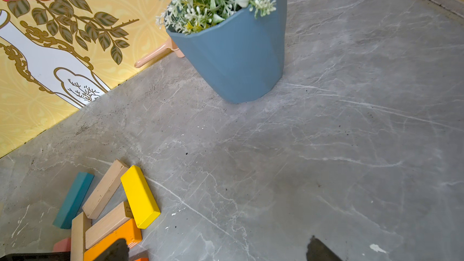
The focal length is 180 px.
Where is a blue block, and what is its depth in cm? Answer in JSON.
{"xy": [79, 187], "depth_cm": 32.9}
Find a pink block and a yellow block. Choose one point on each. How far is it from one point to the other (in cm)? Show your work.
Pink block: pixel (63, 245), depth ≈ 28.7 cm
Yellow block: pixel (145, 209), depth ≈ 25.0 cm
Difference across the image ≈ 15.6 cm
Depth difference = 28.7 - 25.0 = 3.7 cm
Straight-line distance = sqrt(difference across the image^2 + depth difference^2) = sqrt(15.6^2 + 3.7^2) = 16.0 cm
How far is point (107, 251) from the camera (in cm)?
8.2
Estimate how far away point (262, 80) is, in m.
0.236
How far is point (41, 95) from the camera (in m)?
0.482
